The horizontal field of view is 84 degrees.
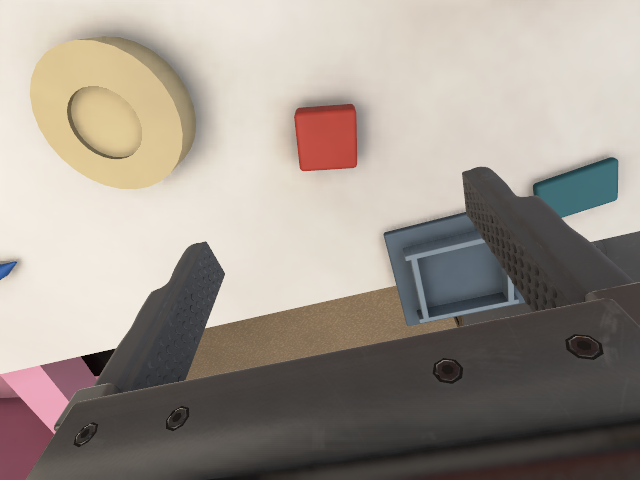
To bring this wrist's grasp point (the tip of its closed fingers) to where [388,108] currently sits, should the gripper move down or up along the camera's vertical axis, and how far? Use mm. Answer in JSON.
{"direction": "up", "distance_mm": 83}

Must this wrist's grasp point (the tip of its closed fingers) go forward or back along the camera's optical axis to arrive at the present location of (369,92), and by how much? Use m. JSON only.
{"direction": "forward", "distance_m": 0.081}

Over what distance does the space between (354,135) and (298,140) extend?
3.7cm

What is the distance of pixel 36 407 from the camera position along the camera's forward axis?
482 mm

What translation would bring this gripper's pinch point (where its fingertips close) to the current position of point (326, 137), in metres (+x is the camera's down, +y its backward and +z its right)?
(-0.062, -0.079, -0.001)

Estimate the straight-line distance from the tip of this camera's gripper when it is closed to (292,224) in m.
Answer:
0.140

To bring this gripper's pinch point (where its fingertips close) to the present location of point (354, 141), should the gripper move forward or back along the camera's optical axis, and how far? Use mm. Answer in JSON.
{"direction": "forward", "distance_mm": 81}

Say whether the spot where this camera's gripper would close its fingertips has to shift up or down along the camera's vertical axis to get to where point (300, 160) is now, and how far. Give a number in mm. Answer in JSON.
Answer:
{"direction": "up", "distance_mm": 49}

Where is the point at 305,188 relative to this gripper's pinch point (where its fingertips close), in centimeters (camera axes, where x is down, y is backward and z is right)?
(-3.4, -11.9, -1.6)

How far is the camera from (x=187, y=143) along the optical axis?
0.238 meters

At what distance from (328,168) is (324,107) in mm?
39

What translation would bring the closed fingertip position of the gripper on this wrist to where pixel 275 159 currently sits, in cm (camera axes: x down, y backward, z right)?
(-5.3, -10.7, -3.8)

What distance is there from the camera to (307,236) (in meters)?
0.297

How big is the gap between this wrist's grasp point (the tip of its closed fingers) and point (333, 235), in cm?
14.2

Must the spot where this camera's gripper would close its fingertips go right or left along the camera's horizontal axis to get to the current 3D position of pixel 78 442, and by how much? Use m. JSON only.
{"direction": "left", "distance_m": 0.053}

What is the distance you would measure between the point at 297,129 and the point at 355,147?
0.040 meters

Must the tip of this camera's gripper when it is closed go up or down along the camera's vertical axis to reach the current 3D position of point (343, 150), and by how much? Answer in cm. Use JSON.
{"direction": "up", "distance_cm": 5.4}

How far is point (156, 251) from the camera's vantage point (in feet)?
1.009

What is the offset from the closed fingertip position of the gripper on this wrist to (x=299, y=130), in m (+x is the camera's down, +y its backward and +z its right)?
(-0.066, -0.077, -0.019)

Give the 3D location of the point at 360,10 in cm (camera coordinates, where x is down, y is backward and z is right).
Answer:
(-13.5, -21.0, 2.4)
